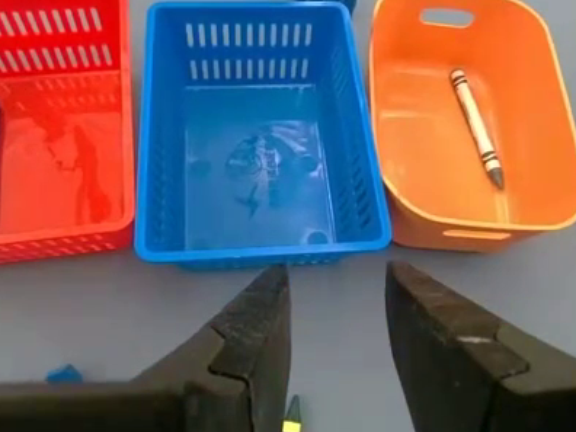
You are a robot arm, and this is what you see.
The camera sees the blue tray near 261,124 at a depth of 297 mm.
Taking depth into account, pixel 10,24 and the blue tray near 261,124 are 153 mm apart.
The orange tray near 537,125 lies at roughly 269 mm from the camera.
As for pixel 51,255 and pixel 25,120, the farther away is pixel 25,120.
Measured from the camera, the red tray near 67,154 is 277 mm away.
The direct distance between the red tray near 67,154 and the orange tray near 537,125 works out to 273 mm.
